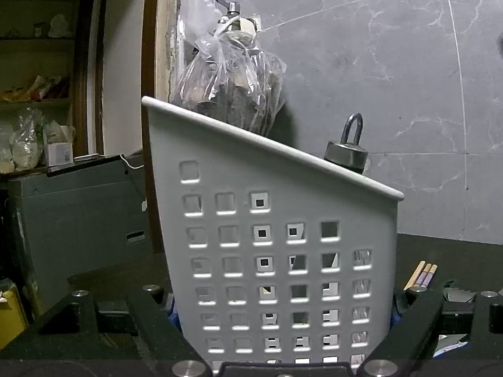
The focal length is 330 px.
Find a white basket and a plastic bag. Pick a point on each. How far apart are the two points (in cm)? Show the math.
White basket: pixel (280, 242), depth ≈ 9.6 cm
Plastic bag: pixel (27, 149), depth ≈ 137.8 cm
Difference in the image plane ≈ 143.1 cm
Depth difference = 137.8 − 9.6 = 128.2 cm
Straight-line distance = √(difference in the image plane² + depth difference²) = √(143.1² + 128.2²) = 192.1 cm
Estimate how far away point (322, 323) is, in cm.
10.1
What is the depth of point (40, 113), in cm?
141.6
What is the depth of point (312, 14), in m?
0.61
